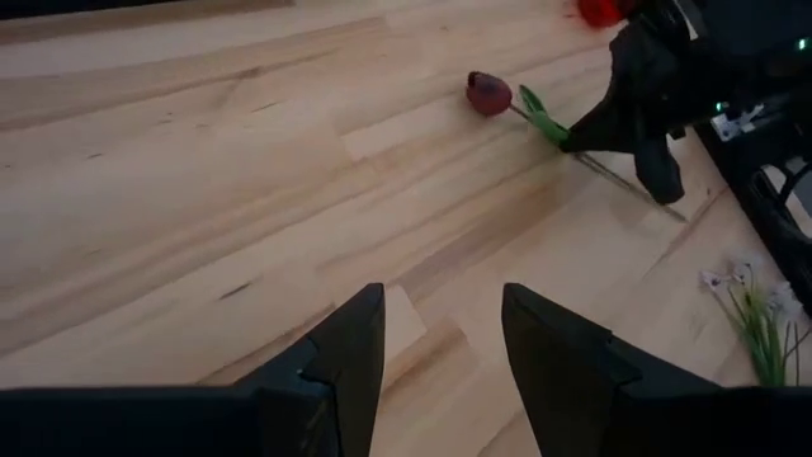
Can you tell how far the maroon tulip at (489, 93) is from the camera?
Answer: 37.8 cm
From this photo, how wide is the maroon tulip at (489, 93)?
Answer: 4.3 cm
